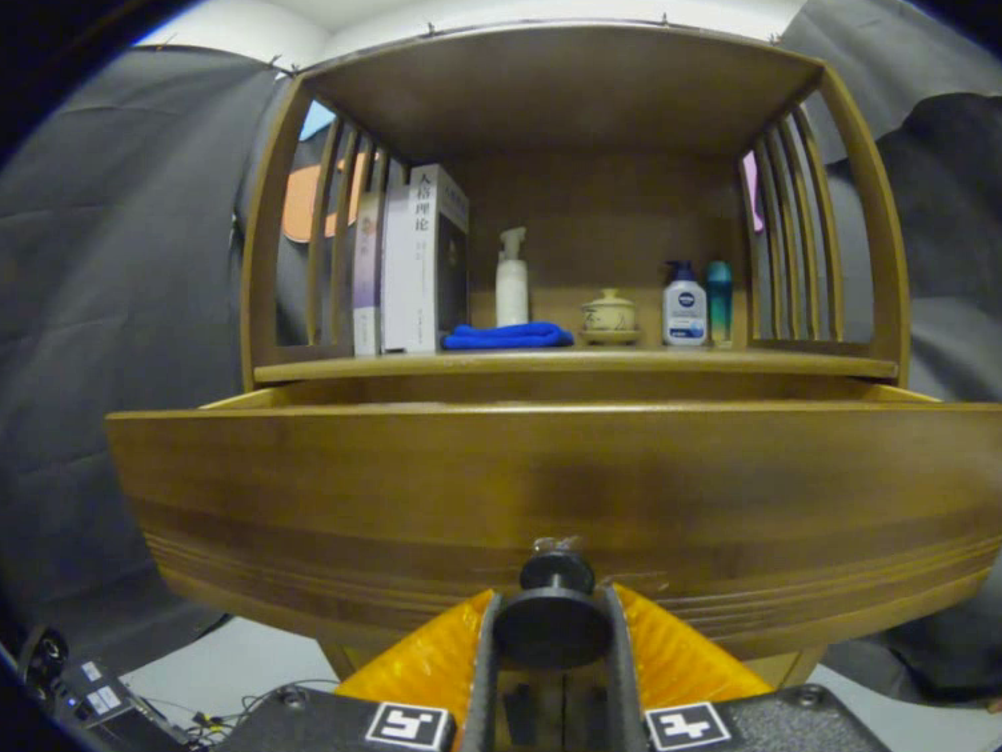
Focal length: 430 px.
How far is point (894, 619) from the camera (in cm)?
15.5
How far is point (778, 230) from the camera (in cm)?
43.5
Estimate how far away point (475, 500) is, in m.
0.145
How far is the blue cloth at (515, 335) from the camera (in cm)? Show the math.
Actual size ≈ 14.5 cm
Edge pixels: (445, 337), (570, 334)
Apparent size = √((570 - 445)² + (337 - 334)²) = 125 px
Depth = focal length · actual size / apparent size = 430 · 14.5 / 125 = 49.9 cm
